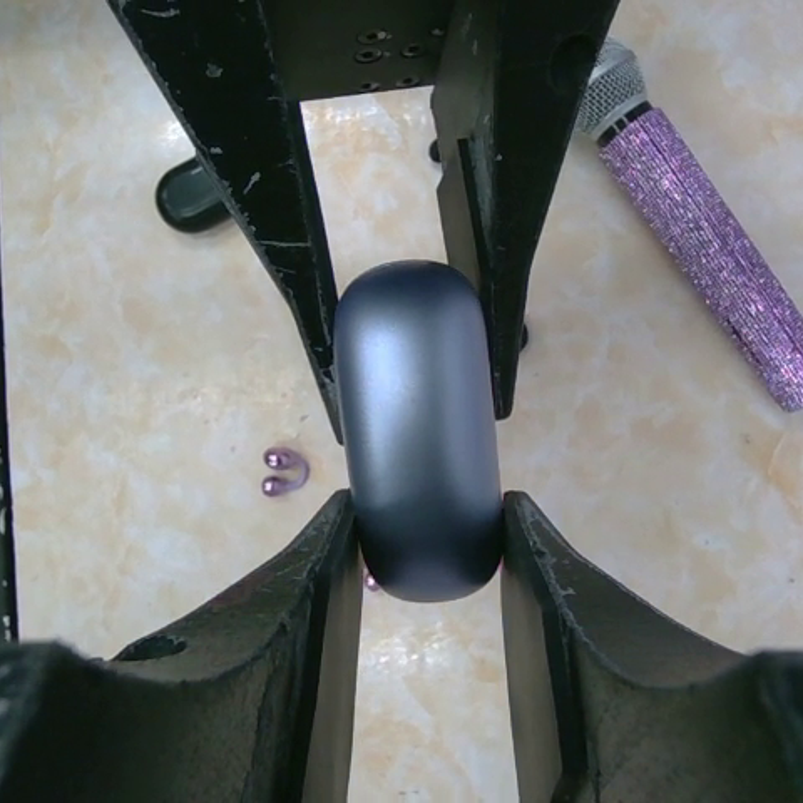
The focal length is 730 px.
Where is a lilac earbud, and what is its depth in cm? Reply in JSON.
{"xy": [280, 459], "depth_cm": 41.5}
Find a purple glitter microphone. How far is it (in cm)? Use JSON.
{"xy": [644, 151], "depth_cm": 38.8}
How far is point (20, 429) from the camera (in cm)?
42.7
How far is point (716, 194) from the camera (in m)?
0.40
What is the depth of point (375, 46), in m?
0.14
